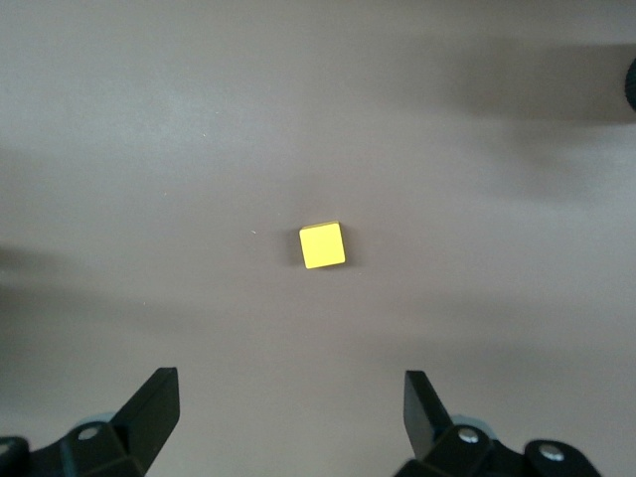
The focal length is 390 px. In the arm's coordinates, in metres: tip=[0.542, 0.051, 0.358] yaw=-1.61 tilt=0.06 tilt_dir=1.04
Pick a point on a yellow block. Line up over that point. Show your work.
Yellow block: pixel (323, 246)
Going straight down, the gripper lands at: (322, 265)
Error right in the image ≈ 0.001 m
Error up in the image ≈ 0.023 m
Image right, in the arm's axes = (cos(yaw), sin(yaw)) = (cos(-1.61), sin(-1.61)) = (-0.039, -0.999)
Image up, in the arm's axes = (-sin(yaw), cos(yaw)) = (0.999, -0.039)
Move = error right * image right + error up * image up = 0.001 * (-0.039, -0.999) + 0.023 * (0.999, -0.039) = (0.023, -0.002) m
Goal = tip + move = (0.542, 0.051) + (0.023, -0.002) = (0.565, 0.049) m
Length of the move = sqrt(0.023^2 + (-0.002)^2) = 0.023 m
Lined up before moving (within 0.02 m)? 0.023 >= 0.02, so no
